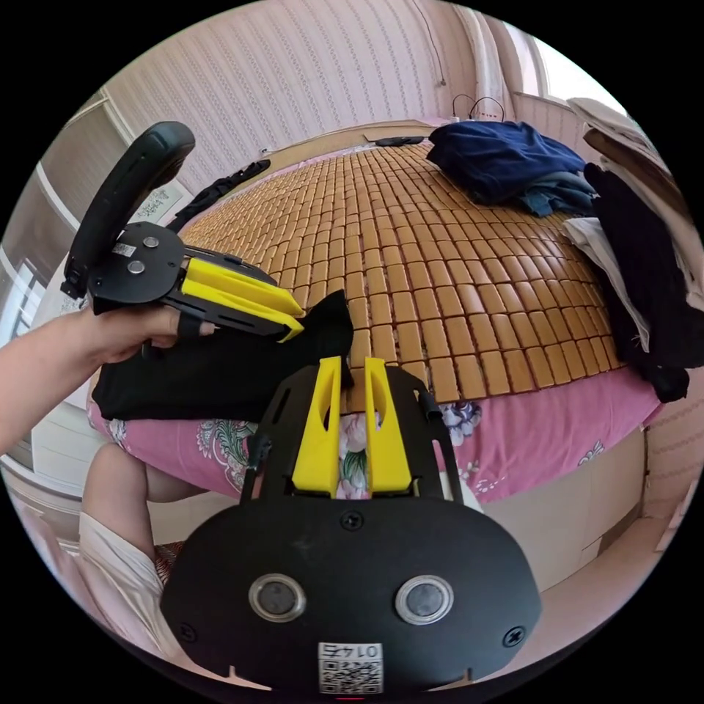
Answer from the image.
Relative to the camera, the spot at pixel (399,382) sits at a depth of 9.6 centimetres.
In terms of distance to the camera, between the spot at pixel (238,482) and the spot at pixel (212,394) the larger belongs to the spot at pixel (212,394).
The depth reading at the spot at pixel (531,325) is 15.4 centimetres.
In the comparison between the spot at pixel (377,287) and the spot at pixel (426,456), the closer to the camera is the spot at pixel (426,456).
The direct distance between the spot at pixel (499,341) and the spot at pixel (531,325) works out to 4.4 centimetres.
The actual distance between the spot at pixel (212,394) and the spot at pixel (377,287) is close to 22.3 centimetres.
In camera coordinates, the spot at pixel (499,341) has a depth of 15.9 centimetres.
